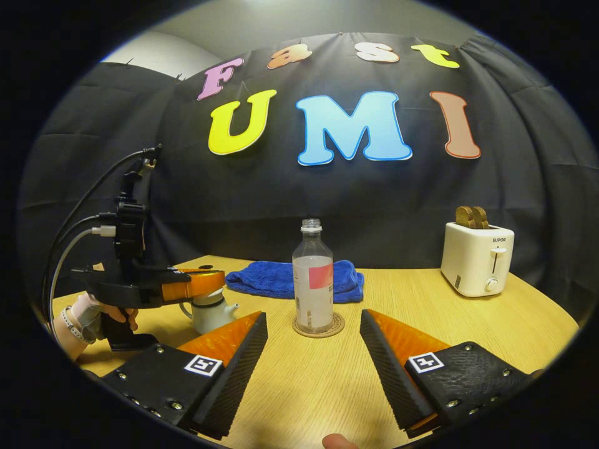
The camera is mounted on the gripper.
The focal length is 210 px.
**Next, the distance between the white teapot located at (209, 311) and the point at (277, 215).
[1] 28.9 cm [2] 69.7 cm [3] 108.1 cm [4] 44.9 cm**
[4] 44.9 cm

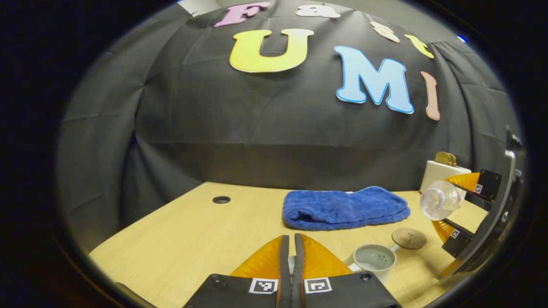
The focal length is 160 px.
**Next, the distance between the point at (386, 250) and the table located at (182, 241).
[1] 77.2 cm [2] 36.4 cm [3] 17.2 cm [4] 8.1 cm**
[2] 36.4 cm

